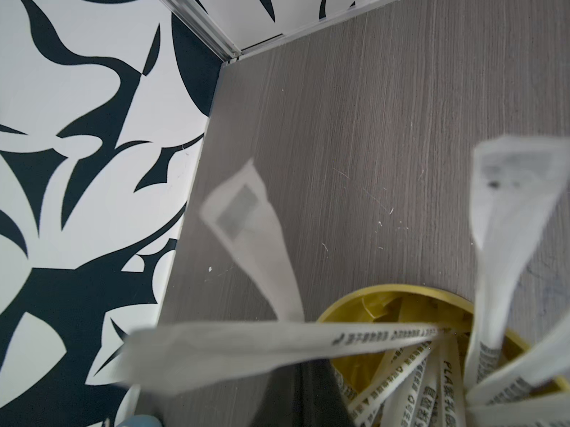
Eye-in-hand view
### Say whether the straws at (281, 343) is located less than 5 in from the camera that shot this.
yep

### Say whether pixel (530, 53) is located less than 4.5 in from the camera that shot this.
nope

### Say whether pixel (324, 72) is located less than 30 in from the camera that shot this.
yep

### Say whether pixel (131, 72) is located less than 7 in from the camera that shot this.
nope

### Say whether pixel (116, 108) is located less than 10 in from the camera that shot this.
nope

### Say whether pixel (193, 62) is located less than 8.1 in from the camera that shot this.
nope

